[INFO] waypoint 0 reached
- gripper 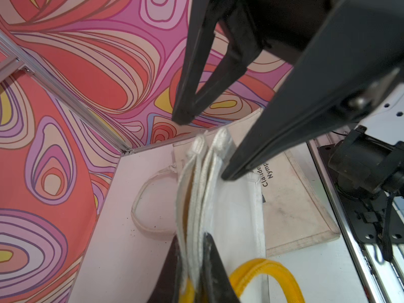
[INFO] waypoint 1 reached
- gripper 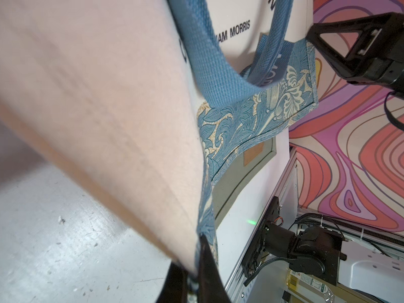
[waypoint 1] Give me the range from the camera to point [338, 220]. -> Roughly 651 millimetres.
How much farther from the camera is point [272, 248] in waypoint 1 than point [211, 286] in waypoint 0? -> 333 millimetres.
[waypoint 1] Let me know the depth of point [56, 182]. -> Roughly 112 millimetres.
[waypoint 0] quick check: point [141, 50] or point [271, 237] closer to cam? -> Point [271, 237].
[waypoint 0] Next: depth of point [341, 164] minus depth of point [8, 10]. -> Roughly -117 millimetres.
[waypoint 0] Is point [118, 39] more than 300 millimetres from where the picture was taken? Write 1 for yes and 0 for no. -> 1
